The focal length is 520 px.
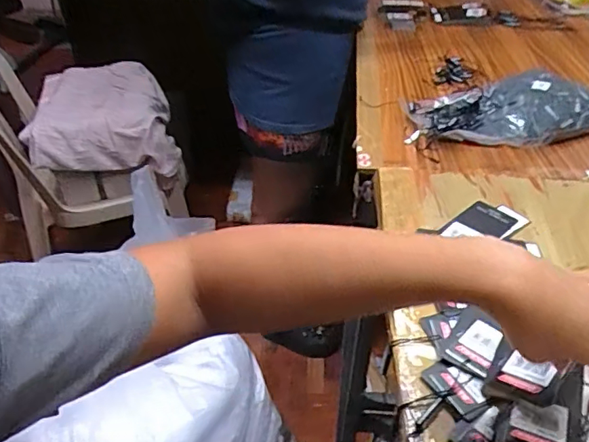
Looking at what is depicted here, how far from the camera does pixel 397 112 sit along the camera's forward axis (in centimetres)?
74.9

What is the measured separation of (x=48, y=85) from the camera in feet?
4.660

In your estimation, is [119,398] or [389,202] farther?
[119,398]

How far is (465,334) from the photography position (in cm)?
40.5

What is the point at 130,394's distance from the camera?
2.633 ft

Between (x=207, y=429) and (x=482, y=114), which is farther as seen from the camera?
(x=207, y=429)

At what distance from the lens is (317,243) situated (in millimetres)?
313

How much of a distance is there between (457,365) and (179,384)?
0.562 meters

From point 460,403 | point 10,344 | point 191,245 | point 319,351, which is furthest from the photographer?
point 319,351

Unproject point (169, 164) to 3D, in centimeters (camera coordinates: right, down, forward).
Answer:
(-31.2, -14.2, 131.1)

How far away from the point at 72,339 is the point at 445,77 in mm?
779

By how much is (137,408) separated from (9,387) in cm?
59.7

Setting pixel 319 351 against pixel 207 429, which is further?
pixel 319 351

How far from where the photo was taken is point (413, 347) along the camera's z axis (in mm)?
405

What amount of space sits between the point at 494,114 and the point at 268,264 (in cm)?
50.3

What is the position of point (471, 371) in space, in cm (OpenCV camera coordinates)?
(13.2, 11.2, 37.7)

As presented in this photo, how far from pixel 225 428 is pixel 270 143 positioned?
0.564 meters

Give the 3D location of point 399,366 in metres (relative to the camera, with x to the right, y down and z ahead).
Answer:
(0.084, 0.116, 0.408)

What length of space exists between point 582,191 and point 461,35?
0.577 m

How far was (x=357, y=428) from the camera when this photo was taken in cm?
95.8

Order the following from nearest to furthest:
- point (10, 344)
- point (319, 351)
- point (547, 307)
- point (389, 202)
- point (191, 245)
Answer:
point (10, 344), point (547, 307), point (191, 245), point (389, 202), point (319, 351)

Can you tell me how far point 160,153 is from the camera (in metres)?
1.264

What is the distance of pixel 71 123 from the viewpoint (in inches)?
49.28
